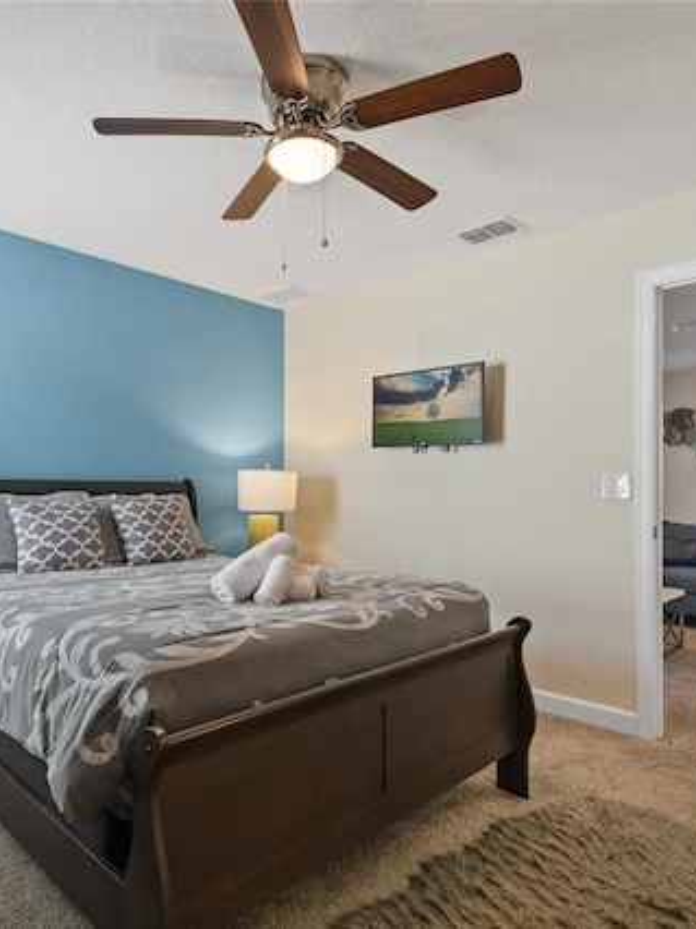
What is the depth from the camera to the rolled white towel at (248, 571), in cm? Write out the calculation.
Opposite edges: (218, 599), (291, 535)
Real span across the view ≈ 33.9 cm
Span in pixels = √((291 - 218)² + (599 - 535)²) = 97 px
Focal length ≈ 640 px
Depth = focal length × real span / span in pixels = 640 × 33.9 / 97 = 223.7 cm
